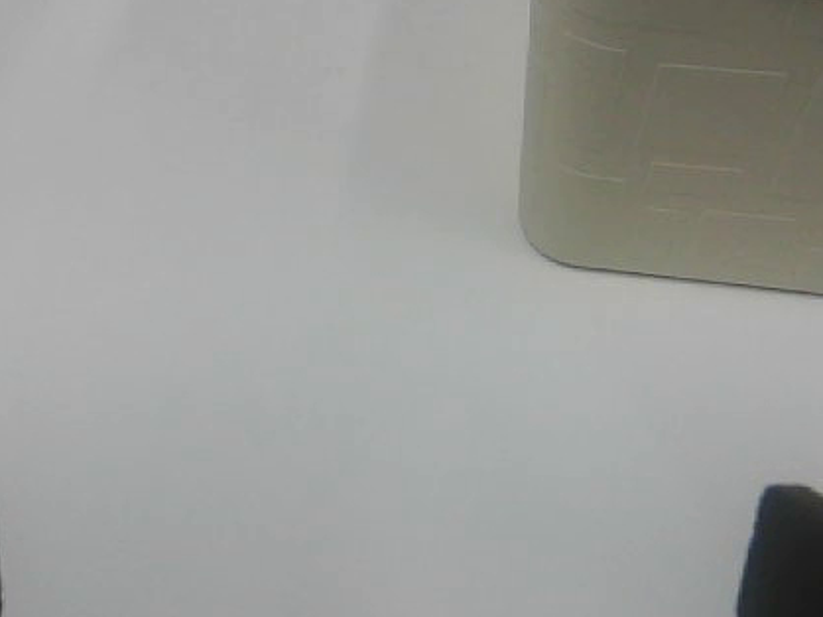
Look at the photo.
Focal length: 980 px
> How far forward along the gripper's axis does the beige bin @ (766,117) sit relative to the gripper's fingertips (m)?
Looks like 0.271m.
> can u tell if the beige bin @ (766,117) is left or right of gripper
That's right.
